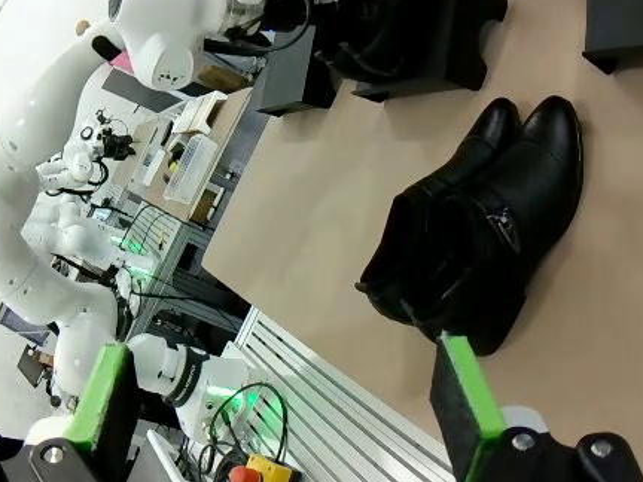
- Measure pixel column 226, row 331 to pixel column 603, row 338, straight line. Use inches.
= 84.4
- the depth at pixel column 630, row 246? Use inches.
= 16.1
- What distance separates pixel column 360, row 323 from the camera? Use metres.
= 0.669
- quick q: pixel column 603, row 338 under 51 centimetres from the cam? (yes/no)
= Yes.
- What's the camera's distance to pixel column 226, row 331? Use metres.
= 2.410
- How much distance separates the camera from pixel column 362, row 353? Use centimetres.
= 64.2
